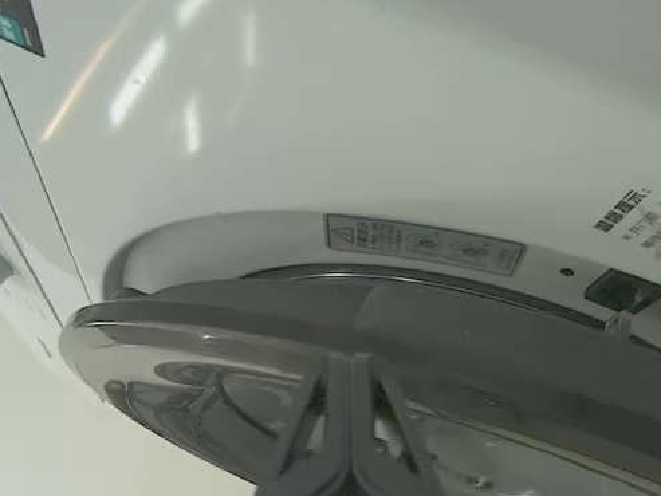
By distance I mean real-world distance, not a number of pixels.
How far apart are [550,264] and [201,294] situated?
0.127 meters

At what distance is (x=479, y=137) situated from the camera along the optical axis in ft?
0.629

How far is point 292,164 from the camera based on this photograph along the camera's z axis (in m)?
0.230

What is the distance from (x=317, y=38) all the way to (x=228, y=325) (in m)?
0.103

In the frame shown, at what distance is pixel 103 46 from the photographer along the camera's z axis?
0.721 feet

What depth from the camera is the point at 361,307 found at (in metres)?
0.223

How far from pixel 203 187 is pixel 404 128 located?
9.7 centimetres

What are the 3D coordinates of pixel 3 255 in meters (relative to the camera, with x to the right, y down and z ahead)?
(-0.210, 0.005, 0.424)

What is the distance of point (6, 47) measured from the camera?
0.243m

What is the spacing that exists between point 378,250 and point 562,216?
7.2cm

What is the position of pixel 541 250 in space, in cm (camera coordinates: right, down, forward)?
(6.9, 0.1, 22.0)

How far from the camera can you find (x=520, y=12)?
173mm

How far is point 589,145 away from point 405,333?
7.6 cm

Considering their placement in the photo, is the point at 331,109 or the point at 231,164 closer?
the point at 331,109

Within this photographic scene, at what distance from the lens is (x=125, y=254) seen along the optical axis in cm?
34.0

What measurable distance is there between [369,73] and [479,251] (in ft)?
0.254

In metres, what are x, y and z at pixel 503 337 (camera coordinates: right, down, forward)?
(0.054, 0.028, 0.206)

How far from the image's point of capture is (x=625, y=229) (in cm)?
19.9

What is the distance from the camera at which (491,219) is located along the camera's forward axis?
21.7cm
